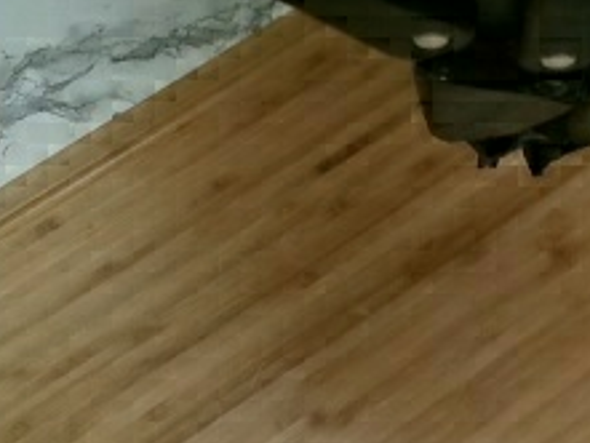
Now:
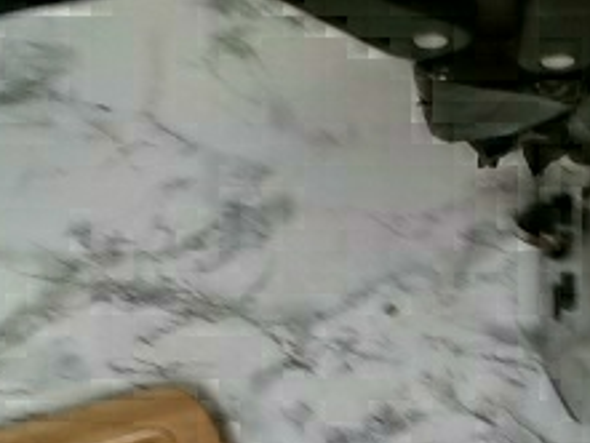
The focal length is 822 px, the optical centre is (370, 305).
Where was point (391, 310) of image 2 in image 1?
out of view
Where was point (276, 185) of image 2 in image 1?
out of view
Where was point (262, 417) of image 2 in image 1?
out of view
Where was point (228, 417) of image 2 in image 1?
out of view
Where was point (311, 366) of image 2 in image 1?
out of view
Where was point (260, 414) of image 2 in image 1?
out of view
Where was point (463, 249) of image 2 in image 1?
out of view
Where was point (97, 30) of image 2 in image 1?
out of view
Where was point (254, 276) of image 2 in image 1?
out of view
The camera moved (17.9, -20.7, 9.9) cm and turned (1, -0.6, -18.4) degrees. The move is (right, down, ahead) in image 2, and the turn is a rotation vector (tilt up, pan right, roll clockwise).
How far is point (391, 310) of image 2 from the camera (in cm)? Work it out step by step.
Same point in image 1: out of view, so can't triangulate
Depth ≈ 38.2 cm
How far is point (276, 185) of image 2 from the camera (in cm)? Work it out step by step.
Same point in image 1: out of view, so can't triangulate
Depth ≈ 39.6 cm
